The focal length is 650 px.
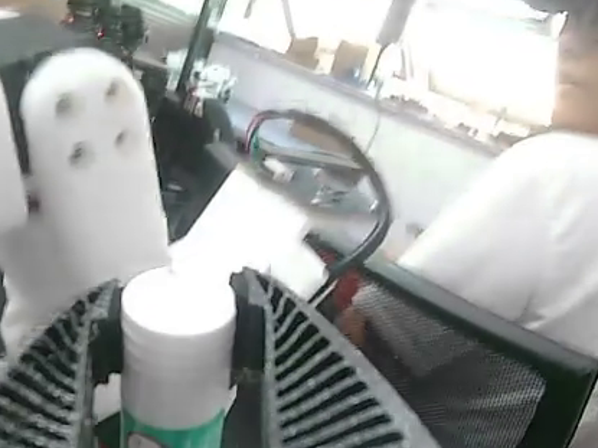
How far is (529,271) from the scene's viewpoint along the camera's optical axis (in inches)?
25.71

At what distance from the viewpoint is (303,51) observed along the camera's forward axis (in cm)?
320.3

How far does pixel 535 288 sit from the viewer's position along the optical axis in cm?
65.2

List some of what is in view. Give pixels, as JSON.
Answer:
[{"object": "black cable", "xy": [379, 195]}]

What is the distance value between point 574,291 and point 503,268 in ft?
0.207

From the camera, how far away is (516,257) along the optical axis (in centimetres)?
65.9

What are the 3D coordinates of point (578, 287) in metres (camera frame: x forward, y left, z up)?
(0.632, -0.253, -0.057)

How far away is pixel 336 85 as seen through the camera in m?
3.094

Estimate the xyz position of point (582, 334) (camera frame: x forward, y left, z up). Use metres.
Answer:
(0.630, -0.256, -0.100)

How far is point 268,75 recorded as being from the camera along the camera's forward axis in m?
3.311

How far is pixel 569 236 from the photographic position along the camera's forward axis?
642 millimetres

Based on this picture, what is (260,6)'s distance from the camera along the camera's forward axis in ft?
10.941
